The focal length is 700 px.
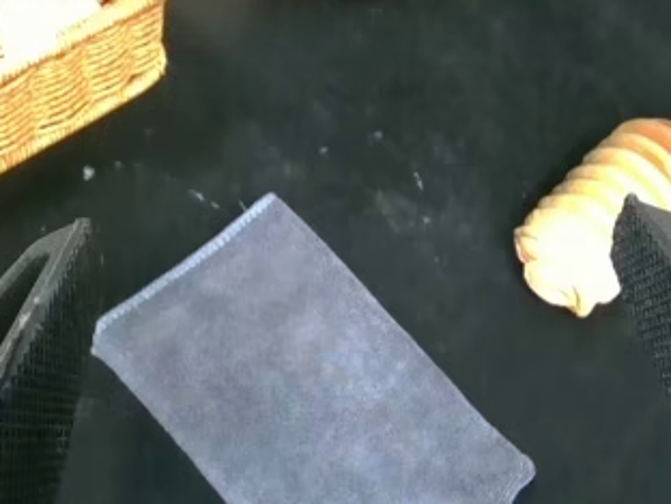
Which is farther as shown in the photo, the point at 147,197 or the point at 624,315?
the point at 624,315

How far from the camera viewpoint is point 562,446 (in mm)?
333

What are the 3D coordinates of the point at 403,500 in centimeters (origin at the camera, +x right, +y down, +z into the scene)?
(2.8, 10.3, 29.0)

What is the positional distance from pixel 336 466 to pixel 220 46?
24.2 centimetres

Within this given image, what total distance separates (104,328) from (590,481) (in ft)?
0.766

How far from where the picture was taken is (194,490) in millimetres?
284

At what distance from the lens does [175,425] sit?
28.8cm

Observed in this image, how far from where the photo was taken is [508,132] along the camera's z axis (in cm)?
42.3

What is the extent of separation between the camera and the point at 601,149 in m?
0.408

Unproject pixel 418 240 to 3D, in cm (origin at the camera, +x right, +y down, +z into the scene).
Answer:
(4.3, -0.6, 37.0)

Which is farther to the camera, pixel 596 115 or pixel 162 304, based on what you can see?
pixel 596 115

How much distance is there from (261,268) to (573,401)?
0.167 m

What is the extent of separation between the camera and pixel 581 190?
38.0cm

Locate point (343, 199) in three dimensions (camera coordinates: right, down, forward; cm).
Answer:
(0.3, -2.8, 36.9)

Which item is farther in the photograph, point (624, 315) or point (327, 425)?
point (624, 315)

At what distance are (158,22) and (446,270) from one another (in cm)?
19.2

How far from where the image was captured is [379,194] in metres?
0.376

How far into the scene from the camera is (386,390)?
0.314 m

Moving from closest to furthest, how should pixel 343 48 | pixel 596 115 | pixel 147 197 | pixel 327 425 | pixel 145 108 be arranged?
pixel 327 425 → pixel 147 197 → pixel 145 108 → pixel 343 48 → pixel 596 115

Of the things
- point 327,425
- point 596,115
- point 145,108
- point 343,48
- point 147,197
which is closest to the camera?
point 327,425

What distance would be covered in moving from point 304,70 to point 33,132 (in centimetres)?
15.8

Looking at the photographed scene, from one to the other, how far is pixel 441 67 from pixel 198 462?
279 millimetres

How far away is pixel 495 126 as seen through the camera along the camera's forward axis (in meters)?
0.423
